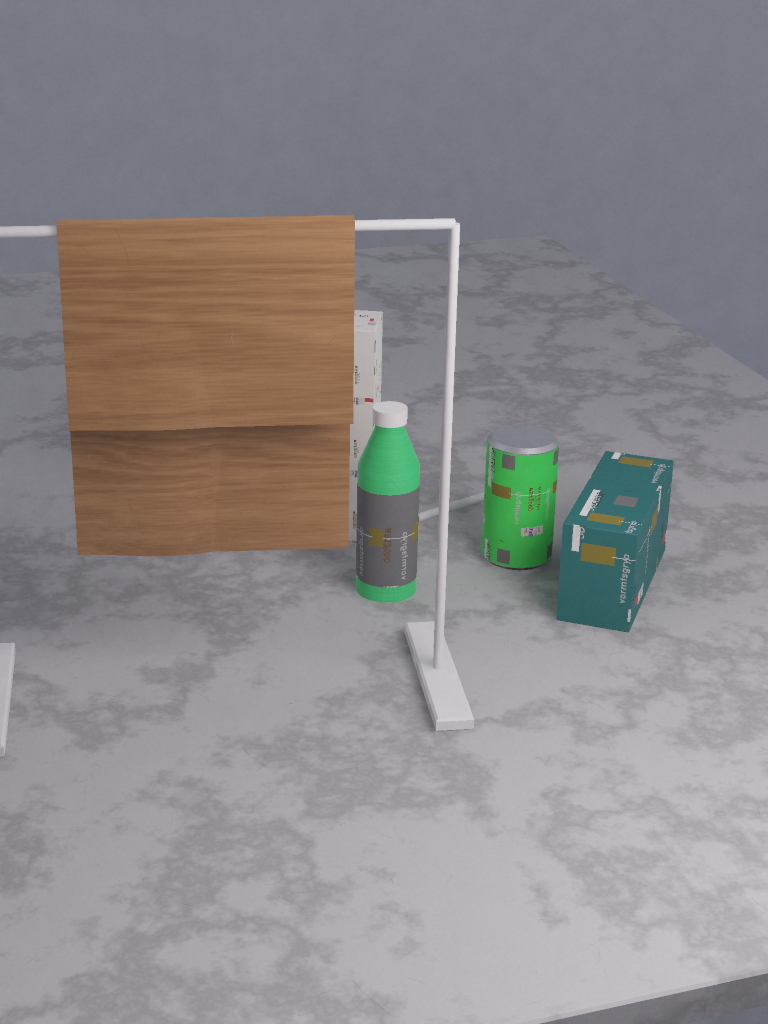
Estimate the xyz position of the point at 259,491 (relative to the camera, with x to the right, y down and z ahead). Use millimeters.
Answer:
(-96, -16, 1319)

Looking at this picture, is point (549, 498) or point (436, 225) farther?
point (549, 498)

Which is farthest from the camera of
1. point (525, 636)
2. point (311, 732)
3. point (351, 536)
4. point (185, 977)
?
point (351, 536)

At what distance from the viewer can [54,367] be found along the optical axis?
6.752ft

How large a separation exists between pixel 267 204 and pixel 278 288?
109.32 inches

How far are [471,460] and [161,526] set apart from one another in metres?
0.57

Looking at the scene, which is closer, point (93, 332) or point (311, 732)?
point (93, 332)

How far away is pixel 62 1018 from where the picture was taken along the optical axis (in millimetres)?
1027

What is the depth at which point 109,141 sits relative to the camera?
3855 mm

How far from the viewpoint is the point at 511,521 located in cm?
156.3

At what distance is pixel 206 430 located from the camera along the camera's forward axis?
1291 mm

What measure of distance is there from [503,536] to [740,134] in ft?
8.80

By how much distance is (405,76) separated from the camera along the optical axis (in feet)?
12.67

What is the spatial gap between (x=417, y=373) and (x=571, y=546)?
0.64 meters

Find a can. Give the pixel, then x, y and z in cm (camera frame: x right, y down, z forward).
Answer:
[520,496], at (12.3, -1.4, 155.1)

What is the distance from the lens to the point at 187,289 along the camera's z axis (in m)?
1.23

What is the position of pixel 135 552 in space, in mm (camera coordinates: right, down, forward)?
(-192, 31, 1326)

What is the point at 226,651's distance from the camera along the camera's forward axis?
1.44 m
